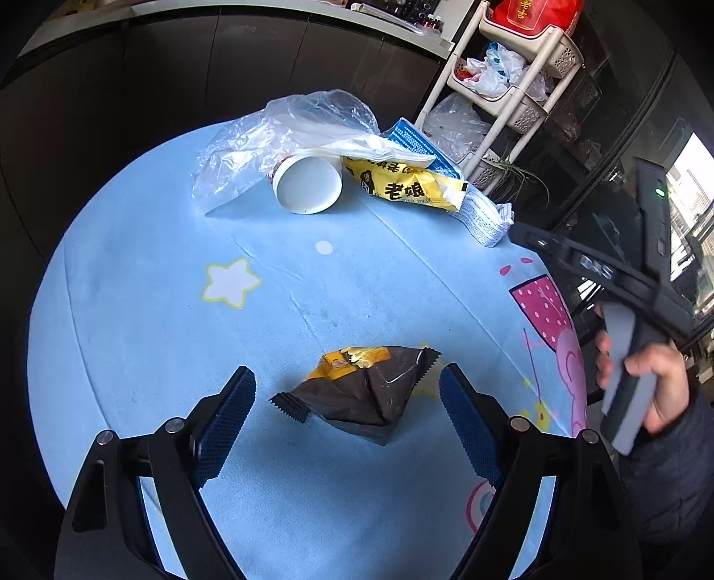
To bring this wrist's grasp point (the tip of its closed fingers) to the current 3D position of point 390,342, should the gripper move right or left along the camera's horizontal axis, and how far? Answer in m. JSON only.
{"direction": "right", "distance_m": 0.027}

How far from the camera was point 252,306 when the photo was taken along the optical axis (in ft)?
0.52

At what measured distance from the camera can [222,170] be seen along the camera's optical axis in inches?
6.03

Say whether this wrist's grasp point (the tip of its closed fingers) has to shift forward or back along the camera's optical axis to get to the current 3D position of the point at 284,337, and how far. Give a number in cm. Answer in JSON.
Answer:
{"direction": "forward", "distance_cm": 2.5}

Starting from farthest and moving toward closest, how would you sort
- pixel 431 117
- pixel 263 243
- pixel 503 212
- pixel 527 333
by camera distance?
pixel 431 117, pixel 503 212, pixel 527 333, pixel 263 243

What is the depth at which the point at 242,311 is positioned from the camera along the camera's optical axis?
0.508ft

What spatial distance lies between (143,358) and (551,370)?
0.34m

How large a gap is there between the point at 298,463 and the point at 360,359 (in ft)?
0.21

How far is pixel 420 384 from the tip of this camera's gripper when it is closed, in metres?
0.06

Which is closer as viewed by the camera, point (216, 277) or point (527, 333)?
point (216, 277)

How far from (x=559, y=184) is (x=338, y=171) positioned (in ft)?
3.61

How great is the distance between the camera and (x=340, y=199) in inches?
9.48

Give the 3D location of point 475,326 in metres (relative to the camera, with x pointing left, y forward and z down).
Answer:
(-0.104, 0.210, 0.022)

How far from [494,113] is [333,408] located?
0.93 meters

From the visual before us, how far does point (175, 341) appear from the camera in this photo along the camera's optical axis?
5.13 inches

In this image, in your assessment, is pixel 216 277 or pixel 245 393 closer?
pixel 245 393

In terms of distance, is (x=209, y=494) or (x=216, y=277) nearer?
(x=209, y=494)

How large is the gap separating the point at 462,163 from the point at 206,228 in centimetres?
88.7

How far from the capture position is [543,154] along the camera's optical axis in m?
0.80

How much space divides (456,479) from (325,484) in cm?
8.4

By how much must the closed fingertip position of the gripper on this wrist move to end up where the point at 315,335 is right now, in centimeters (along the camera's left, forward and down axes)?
(2.0, 3.2, -1.3)

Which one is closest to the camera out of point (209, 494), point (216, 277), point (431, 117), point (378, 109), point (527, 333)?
point (209, 494)

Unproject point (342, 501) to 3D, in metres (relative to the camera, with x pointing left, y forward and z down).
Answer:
(0.004, 0.114, 0.105)

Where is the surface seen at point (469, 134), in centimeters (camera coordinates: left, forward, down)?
(-42.4, 78.0, -58.8)

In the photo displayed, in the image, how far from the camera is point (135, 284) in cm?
13.6

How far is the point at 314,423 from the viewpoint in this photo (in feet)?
0.44

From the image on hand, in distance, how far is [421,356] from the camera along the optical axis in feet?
0.36
